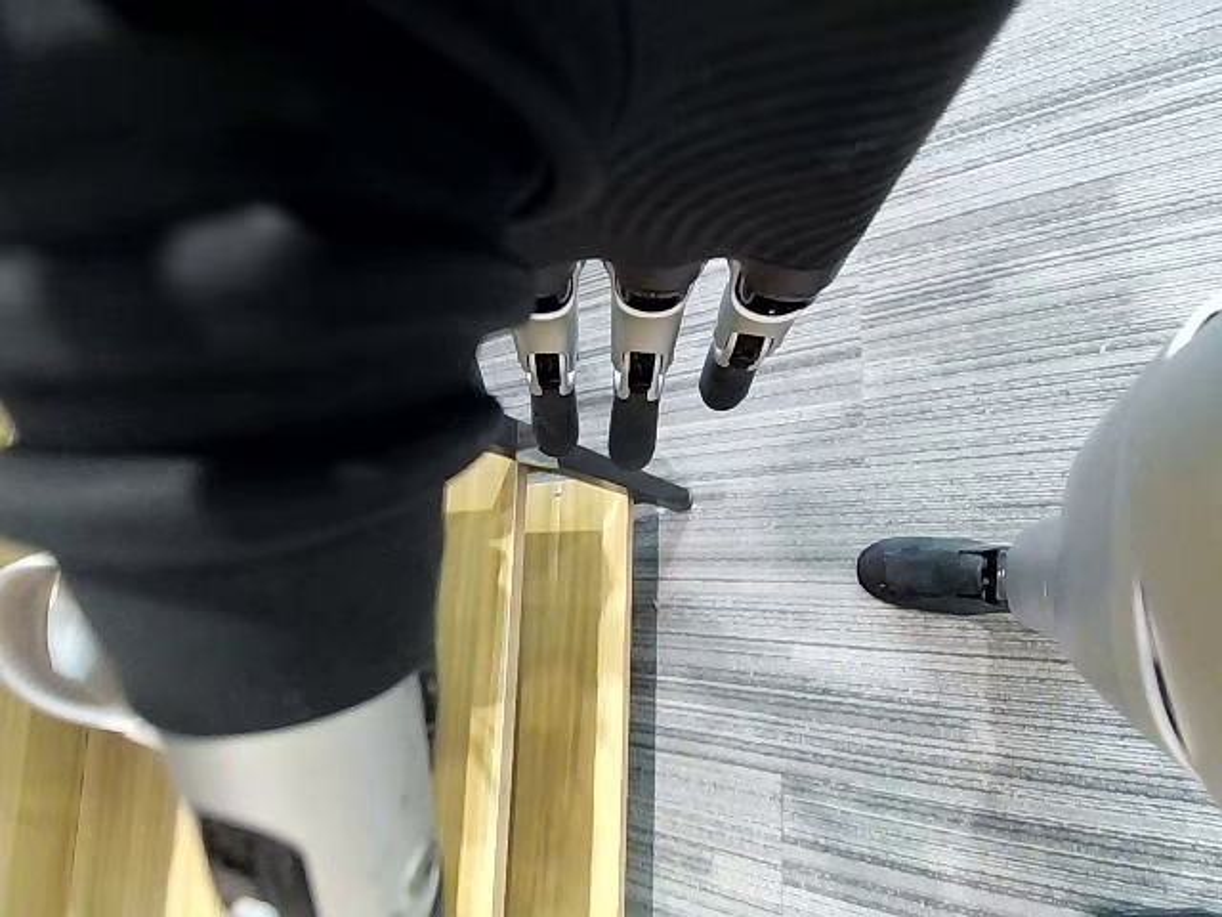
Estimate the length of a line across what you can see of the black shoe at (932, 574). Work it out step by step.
Real span ≈ 6.3 cm
Edges: (932, 537), (932, 610)
Span in pixels = 610 - 537 = 73 px
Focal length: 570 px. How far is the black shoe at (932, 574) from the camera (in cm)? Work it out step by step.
Depth = focal length × real span / span in pixels = 570 × 6.3 / 73 = 49.2 cm
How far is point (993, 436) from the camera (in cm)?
50.7
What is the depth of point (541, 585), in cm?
59.9
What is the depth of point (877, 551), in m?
0.530
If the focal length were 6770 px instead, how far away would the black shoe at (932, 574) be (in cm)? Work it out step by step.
Depth = focal length × real span / span in pixels = 6770 × 6.3 / 73 = 584.3 cm
